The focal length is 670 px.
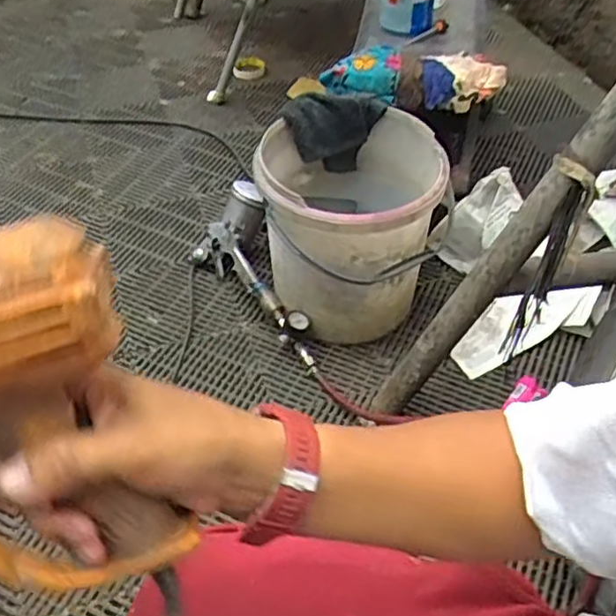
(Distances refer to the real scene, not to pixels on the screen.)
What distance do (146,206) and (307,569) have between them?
3.436 feet

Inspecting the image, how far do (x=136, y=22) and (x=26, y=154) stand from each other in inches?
24.53

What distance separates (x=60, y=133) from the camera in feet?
5.247

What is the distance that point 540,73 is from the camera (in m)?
1.741

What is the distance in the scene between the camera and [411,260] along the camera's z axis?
1026mm

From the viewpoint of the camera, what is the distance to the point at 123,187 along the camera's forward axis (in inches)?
58.81

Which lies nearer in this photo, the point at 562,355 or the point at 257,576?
the point at 257,576

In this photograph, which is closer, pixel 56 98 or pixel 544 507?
pixel 544 507

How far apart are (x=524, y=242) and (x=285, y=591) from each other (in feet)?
1.643

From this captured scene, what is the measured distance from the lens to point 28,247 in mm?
287

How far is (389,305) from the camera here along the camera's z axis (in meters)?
1.132

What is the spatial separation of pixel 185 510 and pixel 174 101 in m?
1.479

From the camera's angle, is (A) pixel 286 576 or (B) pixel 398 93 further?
(B) pixel 398 93

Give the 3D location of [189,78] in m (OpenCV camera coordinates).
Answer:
(-0.311, -0.603, 1.757)

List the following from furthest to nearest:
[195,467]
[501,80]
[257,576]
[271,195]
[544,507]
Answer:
[501,80], [271,195], [257,576], [544,507], [195,467]

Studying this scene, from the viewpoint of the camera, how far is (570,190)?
75.5 cm

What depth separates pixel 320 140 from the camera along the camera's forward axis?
112.3 centimetres

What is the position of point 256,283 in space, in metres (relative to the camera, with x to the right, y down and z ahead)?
(-0.091, -0.043, 1.179)

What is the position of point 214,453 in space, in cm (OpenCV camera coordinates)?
(-4.8, 7.4, 34.4)

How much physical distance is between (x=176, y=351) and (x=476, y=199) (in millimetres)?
608

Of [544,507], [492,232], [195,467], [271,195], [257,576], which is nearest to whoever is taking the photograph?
[195,467]

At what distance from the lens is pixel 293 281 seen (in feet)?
3.582

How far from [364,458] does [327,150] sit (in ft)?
2.684
